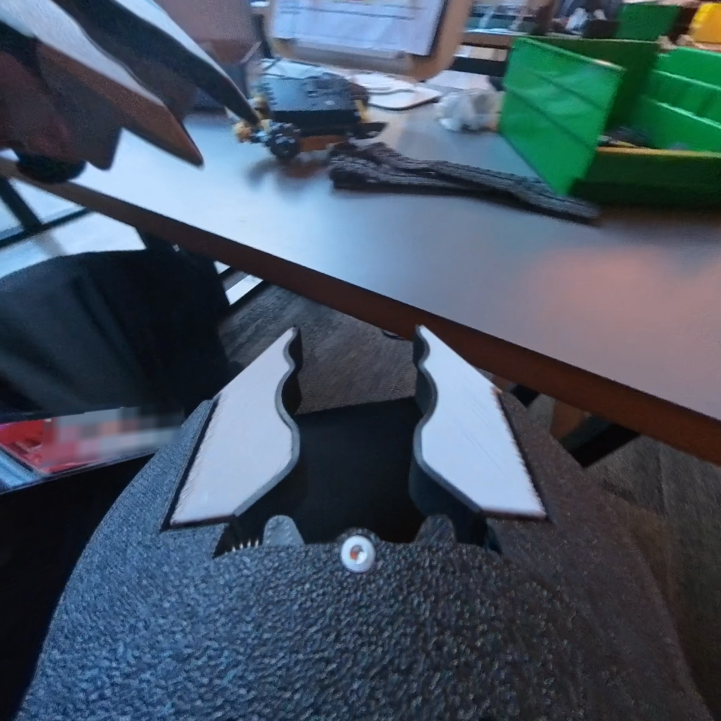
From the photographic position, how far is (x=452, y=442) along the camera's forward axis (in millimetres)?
77

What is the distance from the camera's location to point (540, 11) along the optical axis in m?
1.316

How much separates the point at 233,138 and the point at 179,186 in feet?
0.514

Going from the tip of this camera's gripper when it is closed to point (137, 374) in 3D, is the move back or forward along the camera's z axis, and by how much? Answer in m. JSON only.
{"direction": "forward", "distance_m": 0.140}

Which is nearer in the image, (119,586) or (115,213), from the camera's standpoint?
(119,586)

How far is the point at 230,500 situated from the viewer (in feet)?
0.209

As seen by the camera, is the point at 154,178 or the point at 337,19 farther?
the point at 337,19

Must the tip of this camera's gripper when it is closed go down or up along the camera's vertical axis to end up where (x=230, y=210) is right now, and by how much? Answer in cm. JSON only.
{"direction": "up", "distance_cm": 12.6}

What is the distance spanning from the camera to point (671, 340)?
193 millimetres

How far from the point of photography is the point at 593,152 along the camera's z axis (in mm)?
272

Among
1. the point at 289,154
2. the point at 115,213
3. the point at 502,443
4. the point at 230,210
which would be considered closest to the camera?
the point at 502,443

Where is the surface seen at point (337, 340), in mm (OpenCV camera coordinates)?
(-84, -74, 1097)

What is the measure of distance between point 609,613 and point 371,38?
0.685 metres

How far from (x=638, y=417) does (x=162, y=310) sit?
0.423 m

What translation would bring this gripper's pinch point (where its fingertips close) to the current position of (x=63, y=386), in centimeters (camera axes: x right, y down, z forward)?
(-25.3, 3.6, 10.6)

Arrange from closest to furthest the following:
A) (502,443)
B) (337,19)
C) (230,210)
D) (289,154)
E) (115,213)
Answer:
(502,443)
(230,210)
(115,213)
(289,154)
(337,19)

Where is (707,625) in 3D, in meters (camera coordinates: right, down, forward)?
(0.721, 0.551, 0.628)

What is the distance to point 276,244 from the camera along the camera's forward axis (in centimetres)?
24.9

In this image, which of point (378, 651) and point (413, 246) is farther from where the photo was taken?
point (413, 246)

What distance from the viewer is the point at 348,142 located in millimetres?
366

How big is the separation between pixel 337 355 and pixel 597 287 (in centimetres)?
86.6

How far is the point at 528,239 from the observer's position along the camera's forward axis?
0.268 m

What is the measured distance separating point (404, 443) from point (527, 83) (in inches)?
18.33

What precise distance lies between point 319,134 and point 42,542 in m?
0.429

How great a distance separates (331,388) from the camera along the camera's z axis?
969mm

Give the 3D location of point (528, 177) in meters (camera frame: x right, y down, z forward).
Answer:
(0.189, -0.205, 0.340)

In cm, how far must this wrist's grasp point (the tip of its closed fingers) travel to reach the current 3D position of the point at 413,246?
13.7
